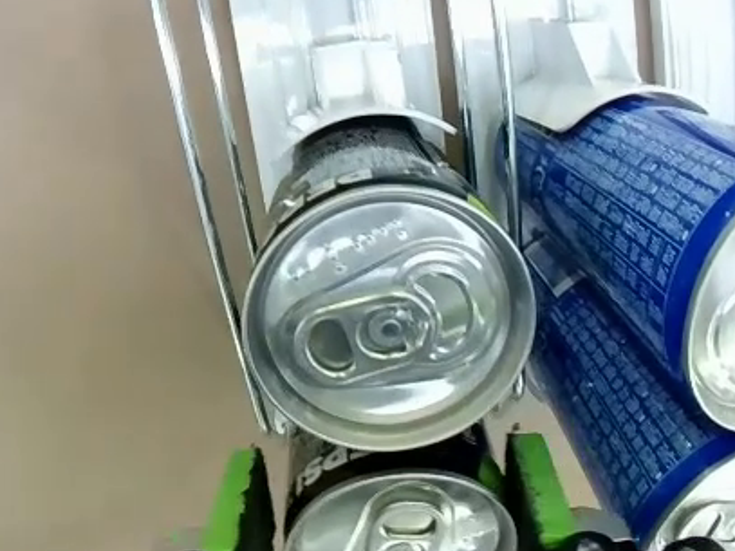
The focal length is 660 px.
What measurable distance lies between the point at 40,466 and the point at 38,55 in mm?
187

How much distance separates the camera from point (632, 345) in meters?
0.16

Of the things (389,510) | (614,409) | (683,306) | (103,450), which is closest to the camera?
(683,306)

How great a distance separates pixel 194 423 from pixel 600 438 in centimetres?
17.8

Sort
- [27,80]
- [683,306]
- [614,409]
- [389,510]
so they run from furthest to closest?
1. [27,80]
2. [614,409]
3. [389,510]
4. [683,306]

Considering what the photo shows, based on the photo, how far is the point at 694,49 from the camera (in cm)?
21.3

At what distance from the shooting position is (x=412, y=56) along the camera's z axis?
0.21 meters

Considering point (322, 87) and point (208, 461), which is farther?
point (208, 461)

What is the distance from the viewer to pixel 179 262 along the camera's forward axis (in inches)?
9.41

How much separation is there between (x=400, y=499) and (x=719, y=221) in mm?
78

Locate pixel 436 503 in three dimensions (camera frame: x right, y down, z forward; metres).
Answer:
(0.014, 0.044, 0.122)

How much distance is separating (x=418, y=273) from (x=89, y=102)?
160mm

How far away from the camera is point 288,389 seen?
0.388ft

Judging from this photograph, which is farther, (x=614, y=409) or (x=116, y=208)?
(x=116, y=208)

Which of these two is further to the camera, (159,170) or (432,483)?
(159,170)

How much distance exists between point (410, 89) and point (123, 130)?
10.1 cm

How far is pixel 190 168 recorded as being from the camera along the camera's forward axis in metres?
0.22

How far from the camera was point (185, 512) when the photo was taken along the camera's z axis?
28.9 centimetres

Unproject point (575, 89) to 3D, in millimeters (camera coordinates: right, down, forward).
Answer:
(60, -54, 178)

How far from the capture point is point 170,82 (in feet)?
0.70

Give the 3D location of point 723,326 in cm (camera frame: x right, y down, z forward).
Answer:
(6.1, 0.8, 10.1)

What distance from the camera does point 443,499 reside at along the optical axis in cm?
12.2

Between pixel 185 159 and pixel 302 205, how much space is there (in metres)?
0.13
